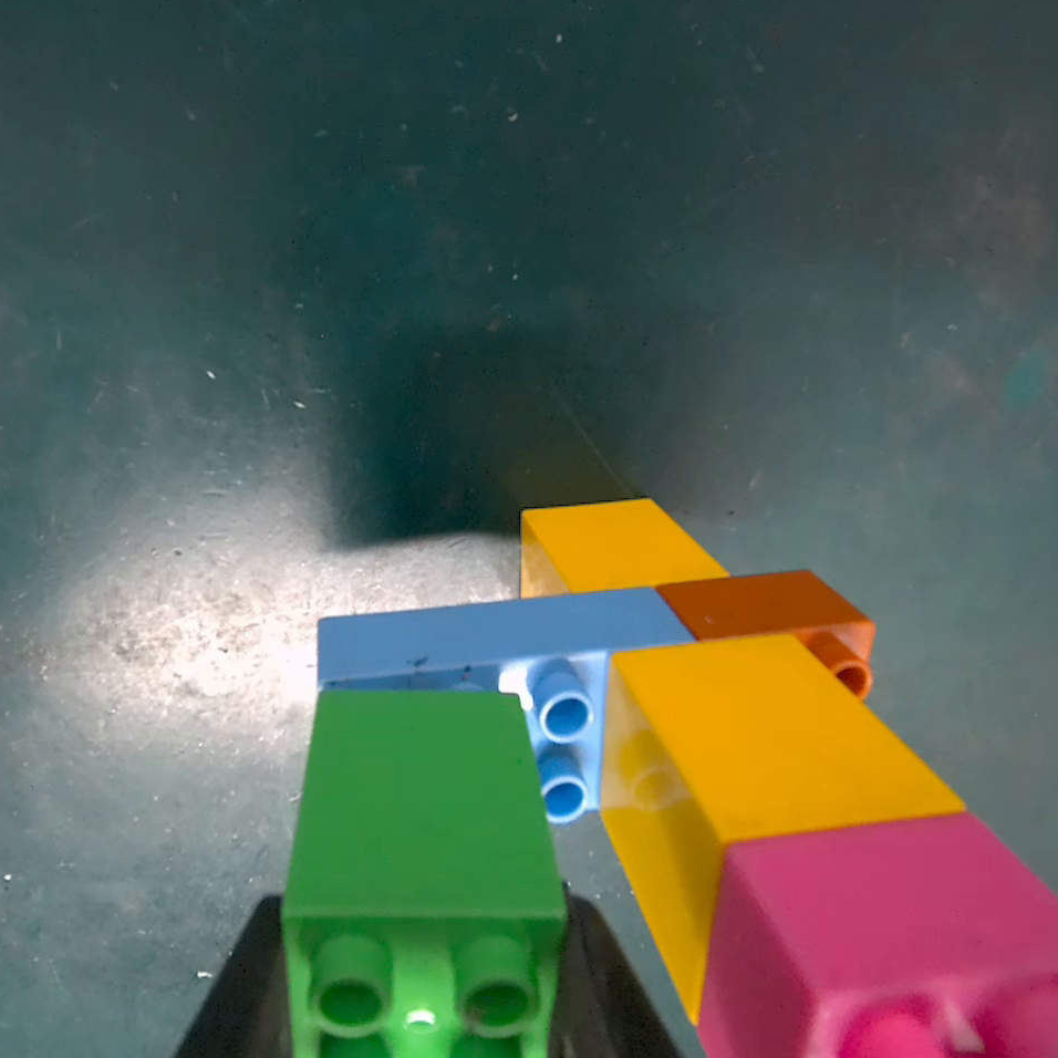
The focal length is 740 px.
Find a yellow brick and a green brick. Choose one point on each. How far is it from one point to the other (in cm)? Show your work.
Yellow brick: at (749, 749), depth: about 10.3 cm
Green brick: at (424, 911), depth: about 8.1 cm
Difference across the image: about 4.6 cm
Depth difference = 10.3 - 8.1 = 2.2 cm
Distance = sqrt(difference across the image^2 + depth difference^2) = sqrt(4.6^2 + 2.2^2) = 5.1 cm
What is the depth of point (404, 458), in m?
0.161
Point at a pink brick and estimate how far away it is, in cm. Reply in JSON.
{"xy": [896, 956], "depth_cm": 7.9}
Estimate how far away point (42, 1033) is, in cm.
21.1
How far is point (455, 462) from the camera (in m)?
0.163
